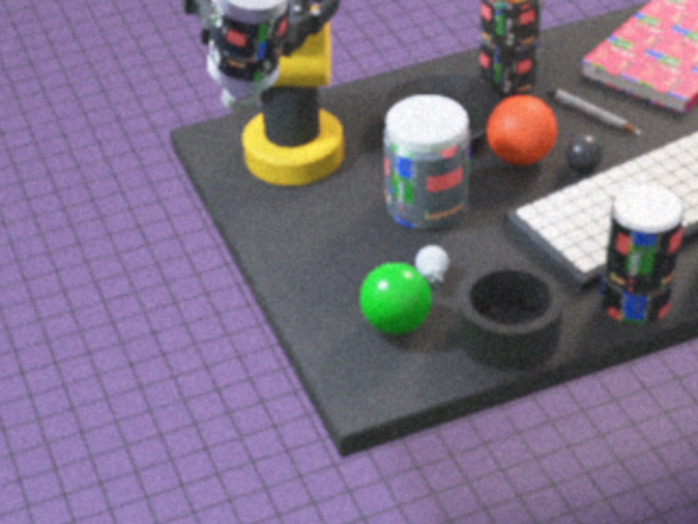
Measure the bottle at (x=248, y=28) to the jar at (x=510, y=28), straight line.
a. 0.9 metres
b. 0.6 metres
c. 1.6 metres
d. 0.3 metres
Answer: b
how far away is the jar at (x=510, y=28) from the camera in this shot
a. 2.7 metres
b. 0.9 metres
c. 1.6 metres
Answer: c
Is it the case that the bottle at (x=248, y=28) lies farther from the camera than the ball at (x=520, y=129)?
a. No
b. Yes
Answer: a
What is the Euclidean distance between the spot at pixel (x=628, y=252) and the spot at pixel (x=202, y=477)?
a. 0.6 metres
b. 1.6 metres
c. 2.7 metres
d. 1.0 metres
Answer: d
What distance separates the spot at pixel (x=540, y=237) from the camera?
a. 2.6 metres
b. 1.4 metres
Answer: b
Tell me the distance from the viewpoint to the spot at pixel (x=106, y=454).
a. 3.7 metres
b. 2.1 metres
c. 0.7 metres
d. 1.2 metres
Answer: b
